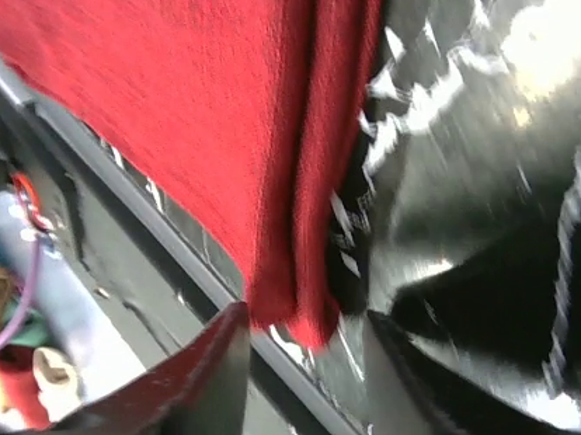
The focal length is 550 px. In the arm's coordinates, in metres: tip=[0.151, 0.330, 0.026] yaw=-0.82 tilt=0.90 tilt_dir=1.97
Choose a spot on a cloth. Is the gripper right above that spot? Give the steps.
Cloth: at (209, 32)
Where the gripper would land: (322, 308)
Gap right in the image: about -0.045 m
Gap up in the image: about 0.066 m
Image right, in the arm's axes = (cos(yaw), sin(yaw)) = (cos(-0.82), sin(-0.82)) = (0.682, -0.731)
Image up, in the arm's axes = (-sin(yaw), cos(yaw)) = (0.731, 0.682)
Move = gap right * image right + gap up * image up = -0.045 * (0.682, -0.731) + 0.066 * (0.731, 0.682) = (0.018, 0.078) m
New position = tip + move = (0.151, 0.330) + (0.018, 0.078) = (0.169, 0.408) m
Length of the move = sqrt(0.018^2 + 0.078^2) = 0.080 m
Lined up (within 0.02 m)? 0.080 >= 0.02, so no
